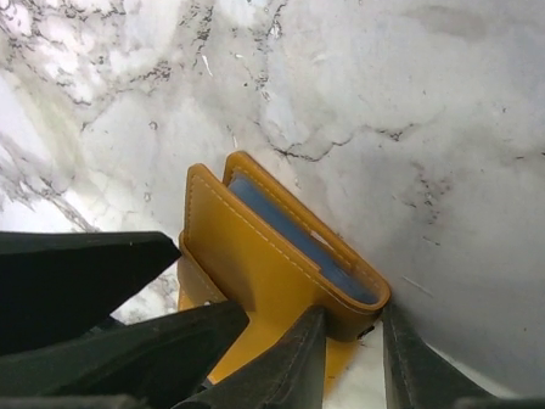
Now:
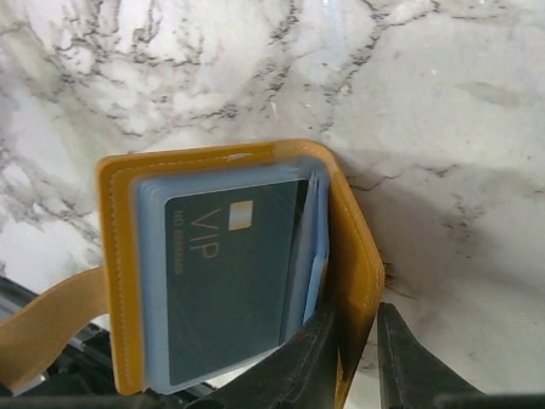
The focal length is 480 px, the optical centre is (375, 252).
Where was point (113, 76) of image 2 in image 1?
[52, 36]
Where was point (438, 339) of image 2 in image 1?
hidden
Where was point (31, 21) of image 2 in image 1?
out of view
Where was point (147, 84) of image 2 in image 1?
[83, 43]
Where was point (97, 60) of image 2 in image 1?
[34, 18]
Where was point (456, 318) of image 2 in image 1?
[430, 318]
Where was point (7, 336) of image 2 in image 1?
moved
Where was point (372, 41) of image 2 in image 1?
out of view
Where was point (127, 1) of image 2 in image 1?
out of view
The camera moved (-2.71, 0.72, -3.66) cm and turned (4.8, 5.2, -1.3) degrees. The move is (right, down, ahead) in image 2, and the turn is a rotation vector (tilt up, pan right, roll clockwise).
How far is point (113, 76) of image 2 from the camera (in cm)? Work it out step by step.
In image 1: (52, 36)
Lens distortion: too large to triangulate
Depth by eye ≈ 23.9 cm
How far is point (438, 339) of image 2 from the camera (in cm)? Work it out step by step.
In image 1: hidden, so can't triangulate
Depth by eye ≈ 18.6 cm
